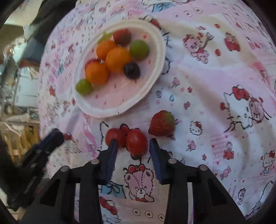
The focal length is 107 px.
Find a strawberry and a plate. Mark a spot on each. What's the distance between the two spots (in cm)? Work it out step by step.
Strawberry: at (162, 123), depth ~ 11.2 cm
Plate: at (117, 96), depth ~ 17.1 cm
Gap in the image plane ~ 7.0 cm
Depth gap = 17.1 - 11.2 = 5.9 cm
Distance = sqrt(gap in the image plane**2 + depth gap**2) = sqrt(7.0**2 + 5.9**2) = 9.2 cm
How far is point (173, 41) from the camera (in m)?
0.12
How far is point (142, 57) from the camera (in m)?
0.15
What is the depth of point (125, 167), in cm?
14.1
